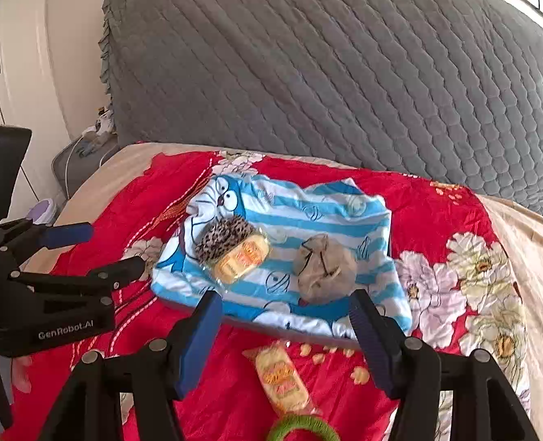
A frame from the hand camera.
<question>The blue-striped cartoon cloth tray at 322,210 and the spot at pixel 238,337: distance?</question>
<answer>0.235 m</answer>
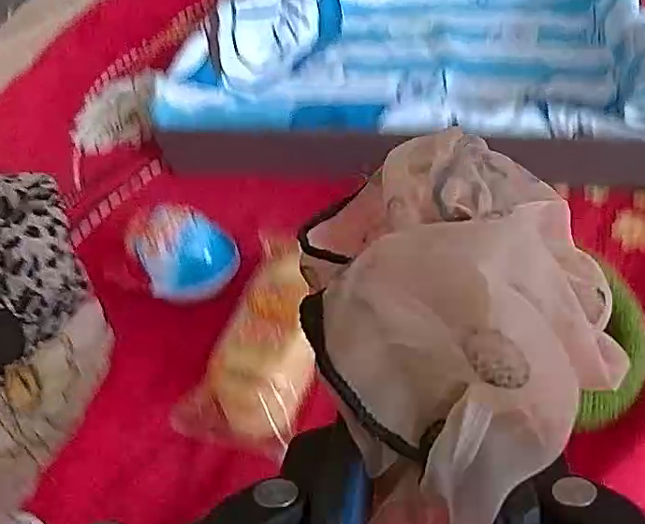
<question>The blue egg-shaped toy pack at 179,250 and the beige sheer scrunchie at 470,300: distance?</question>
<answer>0.221 m</answer>
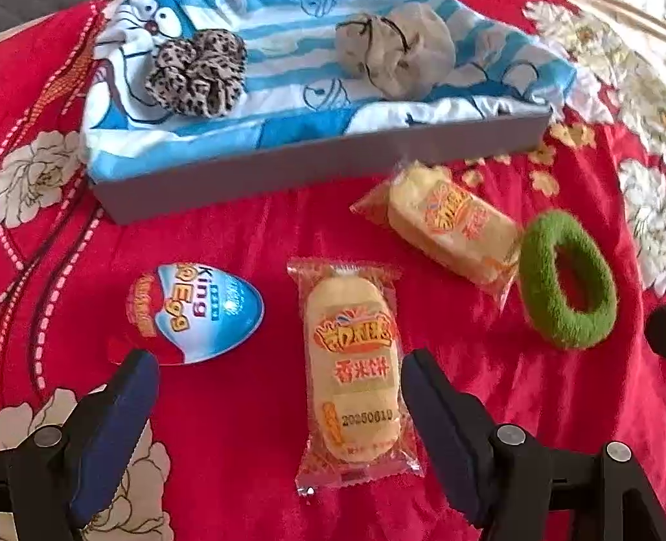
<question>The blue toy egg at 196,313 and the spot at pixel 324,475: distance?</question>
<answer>0.088 m</answer>
